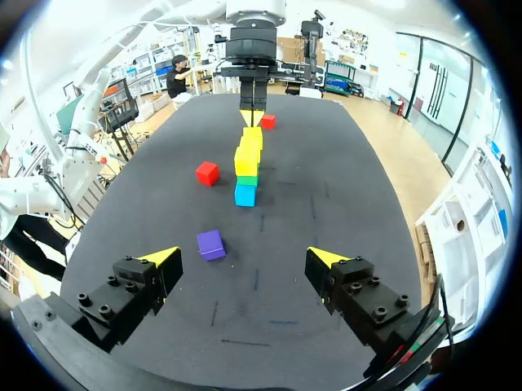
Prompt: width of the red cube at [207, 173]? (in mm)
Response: 41 millimetres

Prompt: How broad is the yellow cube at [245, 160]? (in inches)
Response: 1.2 inches

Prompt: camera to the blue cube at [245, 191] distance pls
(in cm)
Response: 26.8 centimetres

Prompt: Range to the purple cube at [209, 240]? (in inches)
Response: 8.4 inches

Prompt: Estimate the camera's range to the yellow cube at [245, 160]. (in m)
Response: 0.227 metres

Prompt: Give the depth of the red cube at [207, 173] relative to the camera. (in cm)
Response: 29.8 centimetres

